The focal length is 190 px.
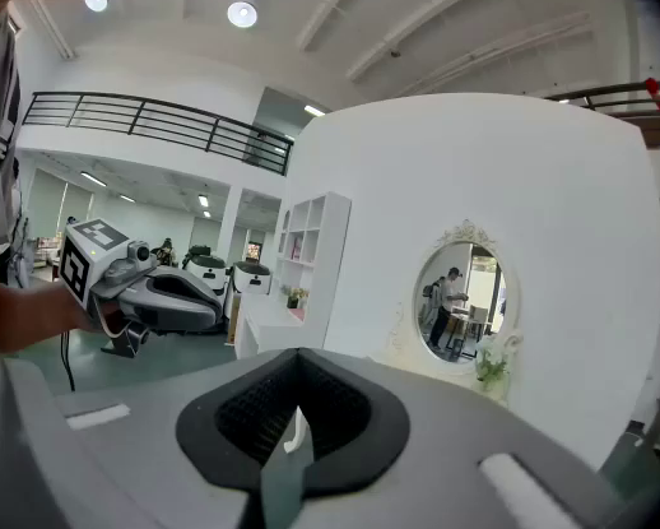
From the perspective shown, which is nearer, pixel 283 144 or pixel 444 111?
pixel 444 111

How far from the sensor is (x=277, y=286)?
220.1 cm

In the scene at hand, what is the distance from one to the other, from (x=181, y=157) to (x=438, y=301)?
398.7 centimetres

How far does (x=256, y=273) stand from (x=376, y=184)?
2.021 meters

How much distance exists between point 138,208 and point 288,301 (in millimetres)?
6103

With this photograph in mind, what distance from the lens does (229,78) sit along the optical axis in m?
2.758

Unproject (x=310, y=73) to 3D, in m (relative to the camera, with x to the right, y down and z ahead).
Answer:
(-0.308, -4.609, 3.402)

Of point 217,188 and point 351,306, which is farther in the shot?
point 217,188

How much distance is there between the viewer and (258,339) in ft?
4.620

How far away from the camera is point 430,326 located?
989 millimetres

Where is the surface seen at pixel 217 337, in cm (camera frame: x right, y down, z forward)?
(-155.8, 106.2, 236.9)

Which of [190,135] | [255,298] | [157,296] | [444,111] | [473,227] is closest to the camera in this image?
[157,296]

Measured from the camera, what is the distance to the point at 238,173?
297.8cm

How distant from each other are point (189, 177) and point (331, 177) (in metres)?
2.945

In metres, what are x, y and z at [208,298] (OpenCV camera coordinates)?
(-0.138, 0.042, 0.194)

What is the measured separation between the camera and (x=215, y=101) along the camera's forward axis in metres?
2.724

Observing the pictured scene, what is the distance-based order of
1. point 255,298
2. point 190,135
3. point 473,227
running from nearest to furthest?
point 473,227, point 255,298, point 190,135

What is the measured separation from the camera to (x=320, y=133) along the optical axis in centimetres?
252.2

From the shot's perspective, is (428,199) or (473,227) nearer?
(473,227)

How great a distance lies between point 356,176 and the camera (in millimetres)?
1688

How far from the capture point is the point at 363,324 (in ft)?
4.517

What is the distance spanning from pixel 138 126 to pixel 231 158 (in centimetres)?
198.1

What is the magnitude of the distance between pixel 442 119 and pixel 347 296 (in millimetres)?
1454
